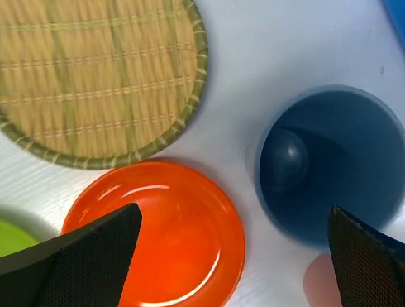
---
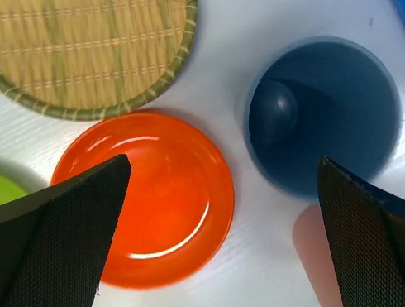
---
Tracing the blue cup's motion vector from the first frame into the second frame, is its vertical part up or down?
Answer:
up
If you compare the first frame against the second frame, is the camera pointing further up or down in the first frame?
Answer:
up
